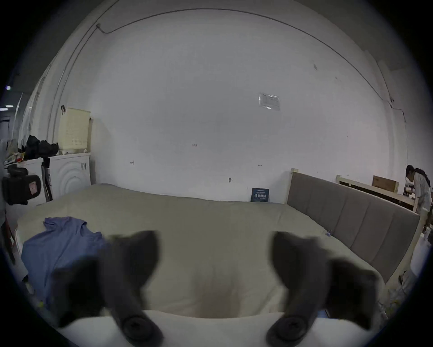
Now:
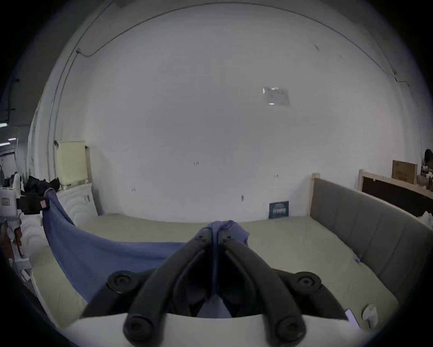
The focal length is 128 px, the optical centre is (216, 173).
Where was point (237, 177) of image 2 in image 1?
[227, 161]
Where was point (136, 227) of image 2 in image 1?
[130, 195]
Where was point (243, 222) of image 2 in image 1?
[228, 202]
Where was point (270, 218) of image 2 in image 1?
[252, 201]
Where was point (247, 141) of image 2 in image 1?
[239, 133]
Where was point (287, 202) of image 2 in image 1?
[267, 189]
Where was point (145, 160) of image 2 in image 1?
[148, 136]
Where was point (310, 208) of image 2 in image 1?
[287, 197]
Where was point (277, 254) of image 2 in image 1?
[256, 223]
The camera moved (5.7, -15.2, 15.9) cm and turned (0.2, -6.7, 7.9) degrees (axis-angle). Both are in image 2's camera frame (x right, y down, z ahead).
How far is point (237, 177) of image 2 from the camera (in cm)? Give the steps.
In image 1: (227, 161)
Lens distortion: small
Without the rotation = (227, 161) rotated by (-0.2, 6.7, -7.9) degrees = (240, 159)
Shift in y = 159 - 177 = -18 px
Pixels from centre = 159 - 173 = -14 px
Depth = (focal length * move down - pixels from centre * move ahead) / shift = (128 * (-15.2) - (-14) * 15.9) / (-18) = (-1945.6 - (-222.6)) / (-18) = -1723 / (-18) = 95.7 cm
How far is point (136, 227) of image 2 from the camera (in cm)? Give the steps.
In image 1: (130, 195)
Lens distortion: too large to triangulate
Estimated depth ~ 85.4 cm
